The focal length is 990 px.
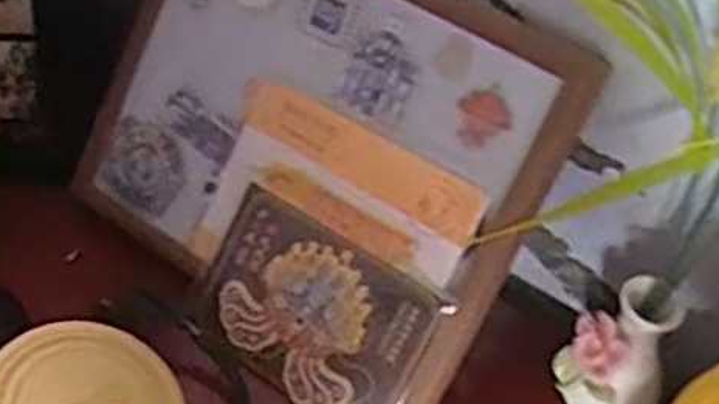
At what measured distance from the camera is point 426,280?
21.58 inches

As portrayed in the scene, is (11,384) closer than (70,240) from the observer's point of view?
Yes

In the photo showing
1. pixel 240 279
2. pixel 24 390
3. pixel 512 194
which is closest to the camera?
pixel 24 390

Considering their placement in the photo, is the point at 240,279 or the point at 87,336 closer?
the point at 87,336

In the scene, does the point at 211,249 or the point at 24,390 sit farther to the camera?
the point at 211,249

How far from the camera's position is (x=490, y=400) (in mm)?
604

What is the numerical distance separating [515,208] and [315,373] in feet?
0.49

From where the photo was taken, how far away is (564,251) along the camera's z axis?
0.64 metres

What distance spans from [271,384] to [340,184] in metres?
0.12

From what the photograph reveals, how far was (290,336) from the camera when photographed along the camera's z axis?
57.5cm

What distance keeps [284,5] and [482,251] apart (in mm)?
188

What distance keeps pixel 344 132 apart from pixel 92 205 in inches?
7.05

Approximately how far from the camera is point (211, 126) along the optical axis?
61.0 cm

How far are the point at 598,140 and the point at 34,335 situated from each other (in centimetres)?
32.0

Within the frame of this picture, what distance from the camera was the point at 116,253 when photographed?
62.6 cm

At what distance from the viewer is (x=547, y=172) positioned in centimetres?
53.1

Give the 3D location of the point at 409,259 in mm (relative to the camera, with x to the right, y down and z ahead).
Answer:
(28, 32, 551)

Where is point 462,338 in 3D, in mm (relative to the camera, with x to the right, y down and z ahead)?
(57, 75, 553)

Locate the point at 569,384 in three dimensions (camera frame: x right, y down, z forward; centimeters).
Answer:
(11.9, 10.3, 57.3)

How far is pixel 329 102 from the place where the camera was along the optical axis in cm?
57.8

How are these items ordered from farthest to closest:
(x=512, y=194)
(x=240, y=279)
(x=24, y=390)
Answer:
(x=240, y=279) → (x=512, y=194) → (x=24, y=390)

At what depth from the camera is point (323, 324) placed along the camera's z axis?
568mm

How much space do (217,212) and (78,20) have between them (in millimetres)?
149
